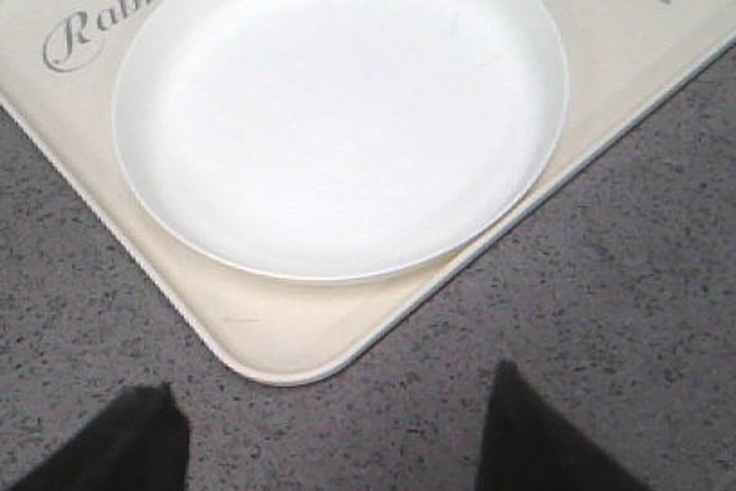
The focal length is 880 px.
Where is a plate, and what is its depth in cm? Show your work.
Position in the image: (338, 105)
Opposite edges: (114, 103), (565, 103)
Span in pixels = 565 - 114 = 451 px
Physical span ~ 18.2 cm
Depth = focal length * physical span / span in pixels = 880 * 18.2 / 451 = 35.5 cm
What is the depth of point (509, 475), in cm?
11.0
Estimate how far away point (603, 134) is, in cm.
35.0
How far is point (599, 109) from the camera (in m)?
0.360
